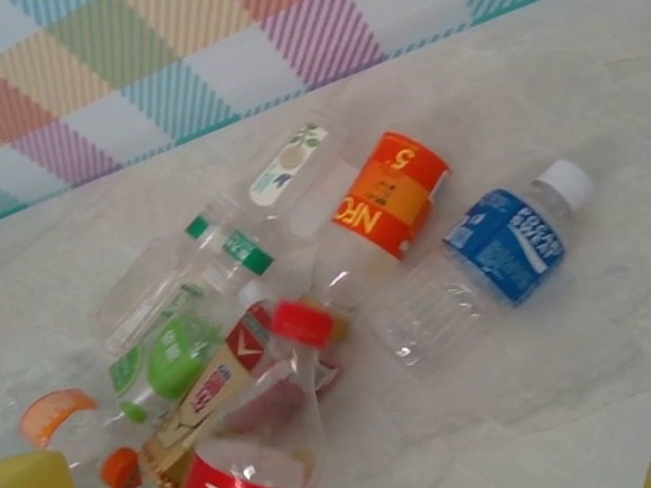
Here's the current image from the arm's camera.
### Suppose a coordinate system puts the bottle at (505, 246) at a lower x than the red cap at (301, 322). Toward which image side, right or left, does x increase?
left

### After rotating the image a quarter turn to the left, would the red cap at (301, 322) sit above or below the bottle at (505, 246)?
below

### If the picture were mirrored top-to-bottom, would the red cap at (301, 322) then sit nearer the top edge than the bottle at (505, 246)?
yes

